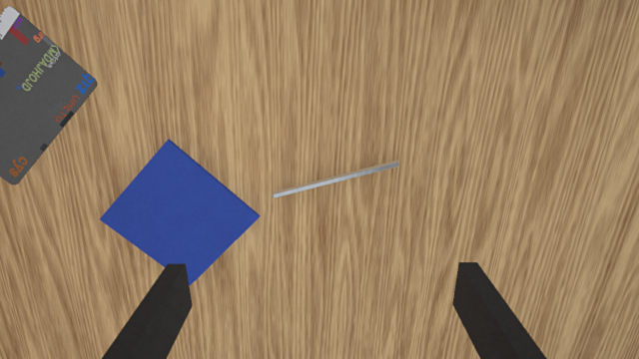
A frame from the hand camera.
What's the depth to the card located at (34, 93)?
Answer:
The depth is 0.195 m.
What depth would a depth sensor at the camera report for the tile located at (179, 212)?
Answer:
I'd say 0.217 m.
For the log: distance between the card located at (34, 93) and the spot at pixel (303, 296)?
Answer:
Approximately 0.197 m.
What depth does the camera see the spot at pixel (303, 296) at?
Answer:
Somewhere near 0.241 m.
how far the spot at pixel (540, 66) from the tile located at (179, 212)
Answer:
That's roughly 0.222 m.
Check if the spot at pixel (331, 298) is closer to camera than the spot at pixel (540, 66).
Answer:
No.
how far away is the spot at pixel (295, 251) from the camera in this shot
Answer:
That's 0.229 m.
